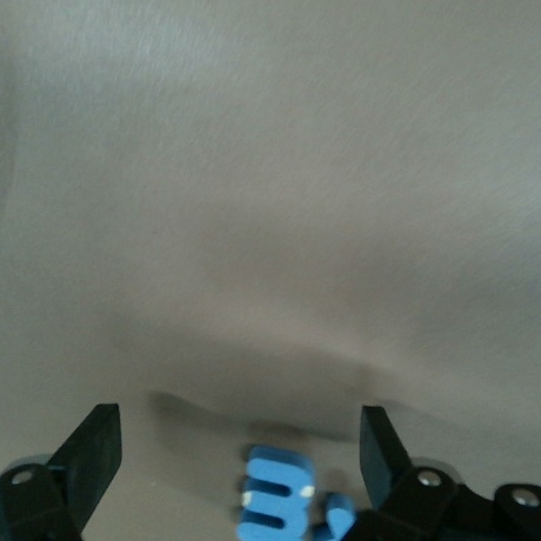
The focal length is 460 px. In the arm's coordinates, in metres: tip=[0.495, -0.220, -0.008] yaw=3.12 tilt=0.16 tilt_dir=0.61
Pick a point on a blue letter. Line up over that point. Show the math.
Blue letter: pixel (275, 507)
Where the gripper would land: (240, 435)
Gap right in the picture ≈ 0.013 m
Gap up in the picture ≈ -0.022 m
Picture right, in the arm's axes = (cos(yaw), sin(yaw)) = (cos(3.12), sin(3.12)) = (-1.000, 0.022)
Picture up, in the arm's axes = (-sin(yaw), cos(yaw)) = (-0.022, -1.000)
Move = gap right · picture right + gap up · picture up = 0.013 · (-1.000, 0.022) + (-0.022) · (-0.022, -1.000) = (-0.013, 0.022) m
Target = tip + move = (0.495, -0.220) + (-0.013, 0.022) = (0.482, -0.198) m
Distance to move = √((-0.013)² + 0.022²) = 0.026 m
Lined up before moving (within 0.02 m)? 0.026 ≥ 0.02, so no
